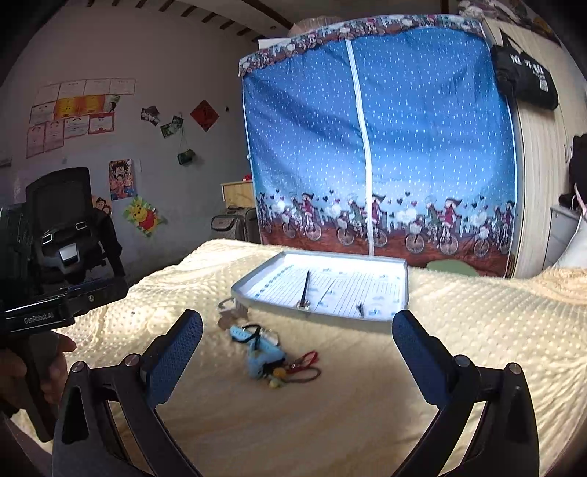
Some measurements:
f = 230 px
**Question:** Please determine how far apart the spot @ <262, 354> and the grey tray @ <312, 317> are. (in cm) Round it. Number only.
**Answer:** 13

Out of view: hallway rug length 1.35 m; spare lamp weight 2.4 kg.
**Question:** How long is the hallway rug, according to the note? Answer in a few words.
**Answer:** 1.35 m

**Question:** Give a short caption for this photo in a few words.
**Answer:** Tray on a cream bedspread in a bedroom

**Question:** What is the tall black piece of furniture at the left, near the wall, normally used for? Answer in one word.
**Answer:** Sitting

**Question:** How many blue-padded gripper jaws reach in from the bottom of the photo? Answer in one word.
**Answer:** Two

